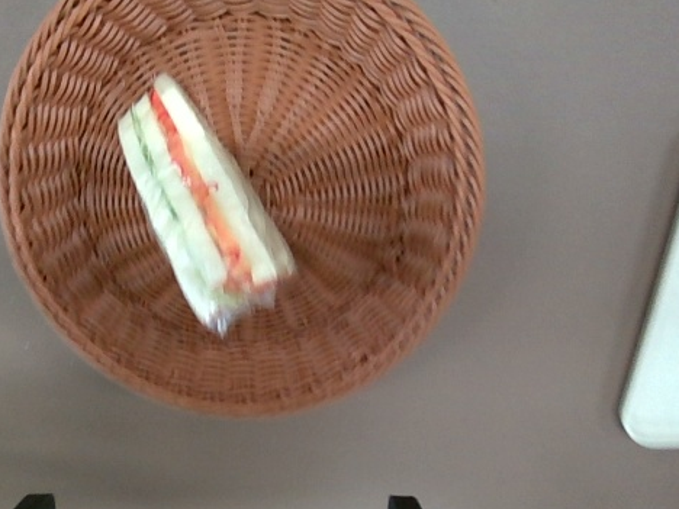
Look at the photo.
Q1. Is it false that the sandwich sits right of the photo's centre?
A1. Yes.

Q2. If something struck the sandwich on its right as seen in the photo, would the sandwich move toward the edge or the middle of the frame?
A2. The edge.

